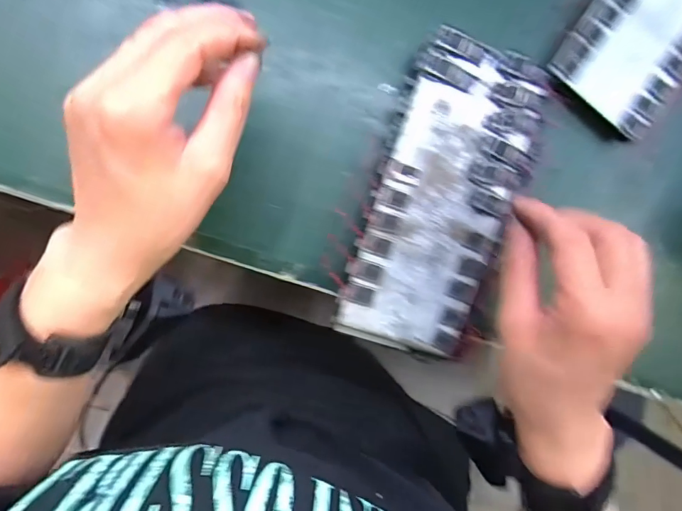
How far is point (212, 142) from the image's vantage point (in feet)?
0.717

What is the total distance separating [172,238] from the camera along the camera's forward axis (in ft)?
0.741

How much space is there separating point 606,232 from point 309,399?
0.278m

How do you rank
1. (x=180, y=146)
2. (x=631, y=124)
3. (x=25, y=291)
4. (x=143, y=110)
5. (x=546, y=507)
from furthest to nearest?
(x=631, y=124) > (x=546, y=507) > (x=25, y=291) > (x=180, y=146) > (x=143, y=110)

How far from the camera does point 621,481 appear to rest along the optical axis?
1.458m

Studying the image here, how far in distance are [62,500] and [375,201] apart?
228mm

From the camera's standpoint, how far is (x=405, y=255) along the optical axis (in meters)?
0.299

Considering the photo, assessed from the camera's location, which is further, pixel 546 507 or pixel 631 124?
pixel 631 124

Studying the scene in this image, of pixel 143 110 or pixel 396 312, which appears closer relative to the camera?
pixel 143 110

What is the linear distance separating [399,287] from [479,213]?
0.072 metres

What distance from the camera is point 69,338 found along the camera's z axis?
0.237m

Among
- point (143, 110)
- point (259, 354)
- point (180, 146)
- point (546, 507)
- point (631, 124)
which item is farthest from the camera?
point (259, 354)

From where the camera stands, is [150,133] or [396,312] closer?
[150,133]

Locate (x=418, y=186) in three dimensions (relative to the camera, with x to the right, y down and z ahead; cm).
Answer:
(5.0, -4.5, 29.4)

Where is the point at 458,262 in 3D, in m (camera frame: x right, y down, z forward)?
(0.078, 0.004, 0.303)

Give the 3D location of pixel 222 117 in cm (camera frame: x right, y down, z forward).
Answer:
(-5.7, -6.6, 21.9)

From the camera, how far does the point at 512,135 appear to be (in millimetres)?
300

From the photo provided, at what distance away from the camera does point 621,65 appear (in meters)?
0.320

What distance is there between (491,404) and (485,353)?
0.034m

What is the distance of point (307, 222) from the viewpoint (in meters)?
0.313

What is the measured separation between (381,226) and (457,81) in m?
0.105

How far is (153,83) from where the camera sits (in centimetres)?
19.0

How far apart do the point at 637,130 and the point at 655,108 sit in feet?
0.058
